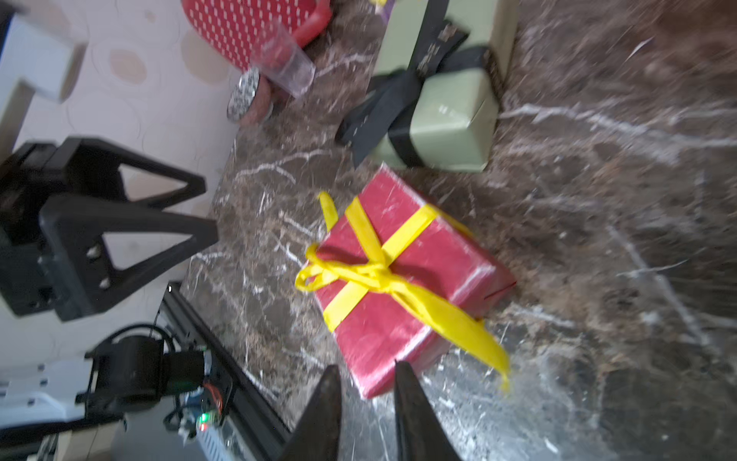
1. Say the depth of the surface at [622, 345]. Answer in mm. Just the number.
172
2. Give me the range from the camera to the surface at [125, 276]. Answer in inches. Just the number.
6.5
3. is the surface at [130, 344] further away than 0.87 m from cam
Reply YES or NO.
NO
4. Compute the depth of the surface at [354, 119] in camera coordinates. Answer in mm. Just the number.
270
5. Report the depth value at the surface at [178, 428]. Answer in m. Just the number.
0.415
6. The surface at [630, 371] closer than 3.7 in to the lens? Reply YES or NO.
NO
